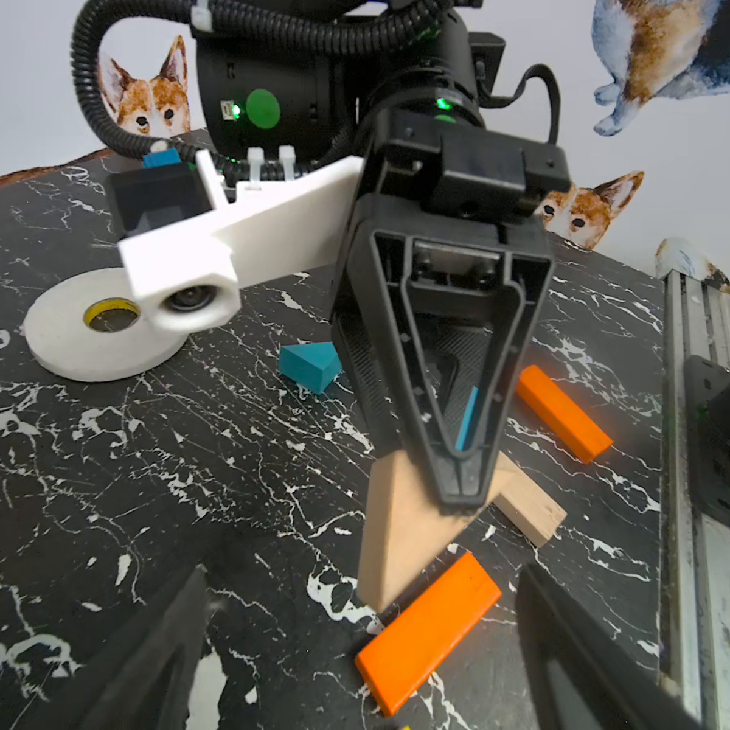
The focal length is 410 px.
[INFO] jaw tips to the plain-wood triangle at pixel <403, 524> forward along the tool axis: 2 cm
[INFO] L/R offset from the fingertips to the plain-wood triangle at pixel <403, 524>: right 1 cm
